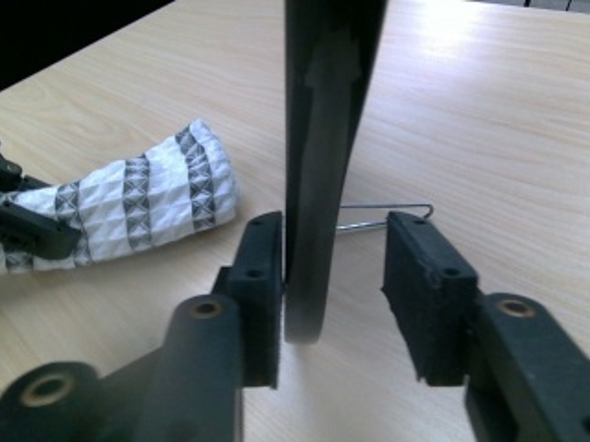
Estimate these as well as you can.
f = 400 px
lens-to-pixel 548,284 distance:
19.5cm.
estimated depth of pixel 384,133:
29.5cm.
estimated depth of pixel 345,389:
17.8cm.
